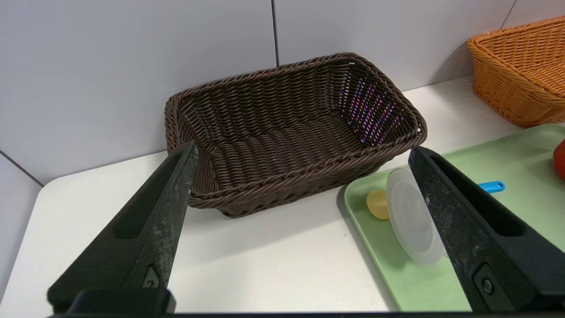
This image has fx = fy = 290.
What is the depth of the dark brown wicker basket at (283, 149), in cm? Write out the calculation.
Physical span ≈ 19.1 cm
Edges: (277, 67), (313, 194)
Apparent span = sqrt((313 - 277)^2 + (194 - 67)^2) = 132 px
Depth = focal length * physical span / apparent span = 290 * 19.1 / 132 = 42.0 cm
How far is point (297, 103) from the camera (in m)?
0.456
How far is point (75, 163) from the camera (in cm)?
44.1
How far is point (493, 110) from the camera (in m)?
0.488
